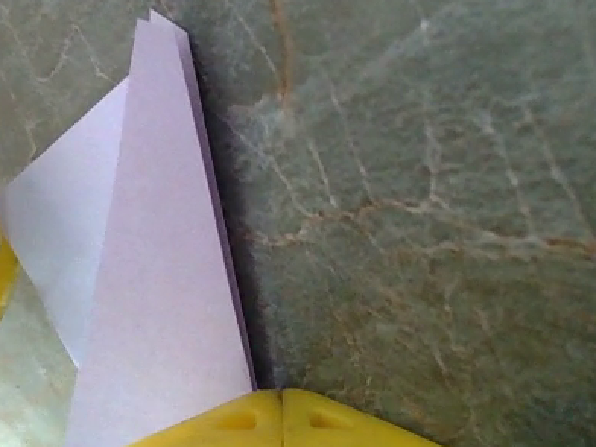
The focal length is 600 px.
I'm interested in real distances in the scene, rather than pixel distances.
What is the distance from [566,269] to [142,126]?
55 mm

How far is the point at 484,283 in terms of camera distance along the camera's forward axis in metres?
0.060

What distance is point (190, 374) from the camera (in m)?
0.086

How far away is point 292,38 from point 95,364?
54 mm

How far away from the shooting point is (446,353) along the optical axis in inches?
2.64

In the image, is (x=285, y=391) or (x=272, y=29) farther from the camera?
(x=285, y=391)

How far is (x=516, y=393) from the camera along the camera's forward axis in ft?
0.205

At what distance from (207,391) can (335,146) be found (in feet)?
0.139

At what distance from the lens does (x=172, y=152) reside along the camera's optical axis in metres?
0.080

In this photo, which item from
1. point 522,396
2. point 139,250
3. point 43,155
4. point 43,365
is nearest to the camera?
point 522,396

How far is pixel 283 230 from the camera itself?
0.078 metres

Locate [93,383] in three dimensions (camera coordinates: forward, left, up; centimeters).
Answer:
(8.6, 3.0, -2.3)

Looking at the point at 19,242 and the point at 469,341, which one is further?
the point at 19,242

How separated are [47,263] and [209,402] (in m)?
0.065

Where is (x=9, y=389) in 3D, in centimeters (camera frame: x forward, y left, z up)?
(23.5, 11.4, -6.6)

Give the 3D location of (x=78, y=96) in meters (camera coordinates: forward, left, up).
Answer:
(0.102, 0.038, 0.022)

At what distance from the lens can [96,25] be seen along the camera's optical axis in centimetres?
8.9

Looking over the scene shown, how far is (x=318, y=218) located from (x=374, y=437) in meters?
0.029

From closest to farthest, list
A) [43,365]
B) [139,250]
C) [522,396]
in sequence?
[522,396] < [139,250] < [43,365]

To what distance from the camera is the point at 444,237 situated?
0.061m

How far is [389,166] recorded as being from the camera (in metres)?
0.062
